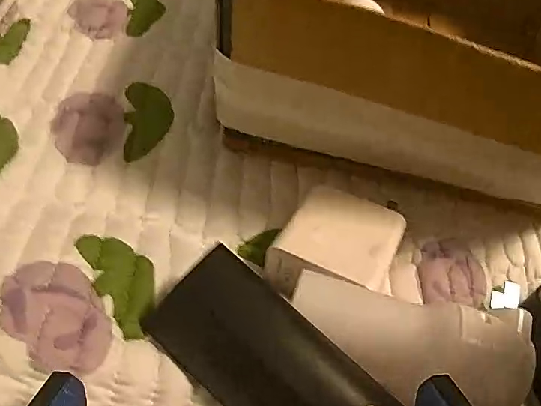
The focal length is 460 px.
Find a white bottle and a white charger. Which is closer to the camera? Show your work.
White bottle: at (417, 341), depth ≈ 15.0 cm
White charger: at (342, 240), depth ≈ 19.3 cm
Comparison: 15.0 < 19.3
Closer: white bottle
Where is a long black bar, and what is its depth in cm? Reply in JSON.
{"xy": [305, 401], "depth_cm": 13.9}
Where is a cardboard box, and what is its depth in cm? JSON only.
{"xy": [425, 71], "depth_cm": 15.5}
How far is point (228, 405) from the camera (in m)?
0.150
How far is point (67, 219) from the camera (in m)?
0.186
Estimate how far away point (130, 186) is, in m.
0.215
